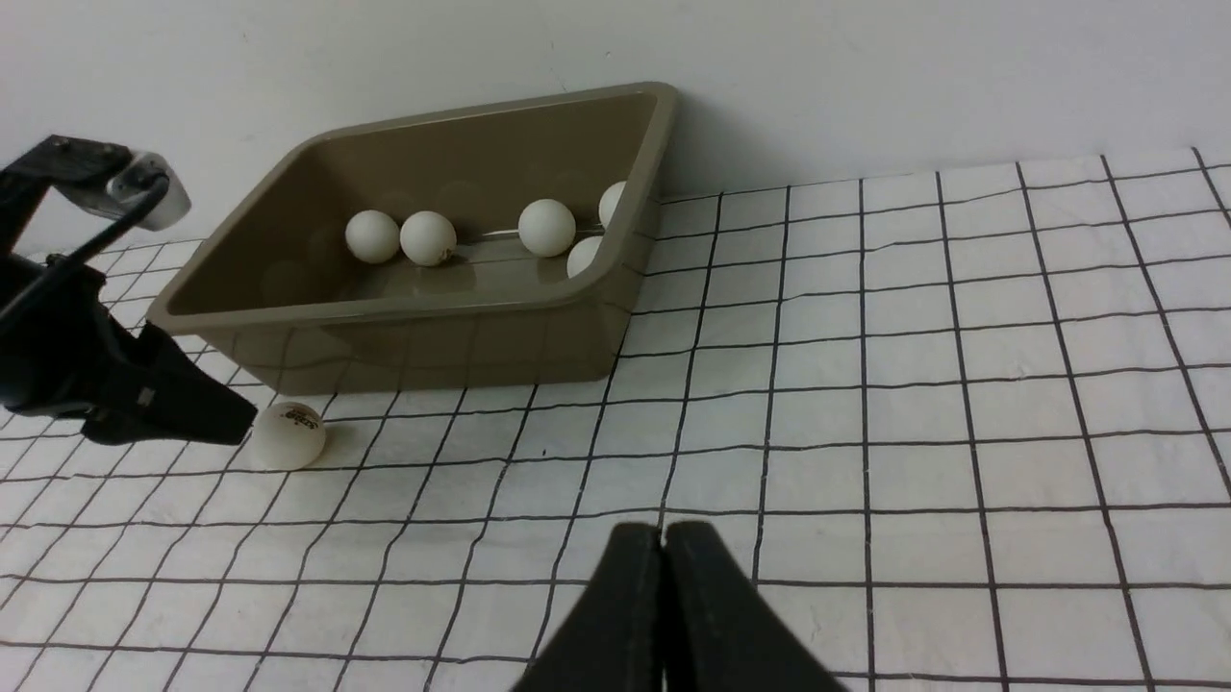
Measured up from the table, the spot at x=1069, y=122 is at 0.024 metres.
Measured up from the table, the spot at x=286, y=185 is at 0.088 metres.
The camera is 0.328 metres above the table.
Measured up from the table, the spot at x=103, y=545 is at 0.000 metres.
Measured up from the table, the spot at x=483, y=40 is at 0.138 metres.
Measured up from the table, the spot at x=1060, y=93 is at 0.044 metres.
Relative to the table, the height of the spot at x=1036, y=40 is 0.080 metres.
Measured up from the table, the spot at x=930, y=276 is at 0.000 metres.
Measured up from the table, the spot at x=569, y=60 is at 0.115 metres.
